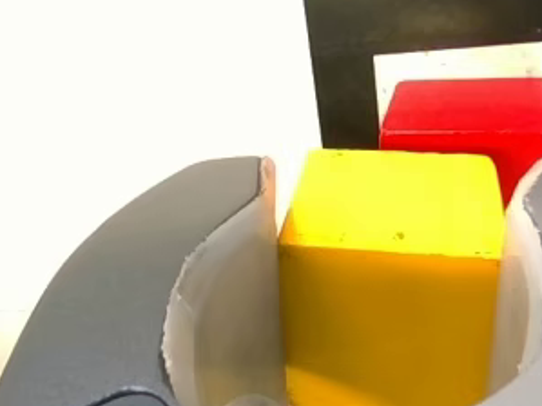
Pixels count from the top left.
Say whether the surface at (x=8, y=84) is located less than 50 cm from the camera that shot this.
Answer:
yes
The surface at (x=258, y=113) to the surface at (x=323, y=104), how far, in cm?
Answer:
around 2.1 cm
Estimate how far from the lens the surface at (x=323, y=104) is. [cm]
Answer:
around 21.2 cm
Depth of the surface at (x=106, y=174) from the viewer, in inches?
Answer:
around 9.6 in
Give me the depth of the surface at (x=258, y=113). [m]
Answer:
around 0.219 m
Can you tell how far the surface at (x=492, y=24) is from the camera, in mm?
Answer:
around 190 mm
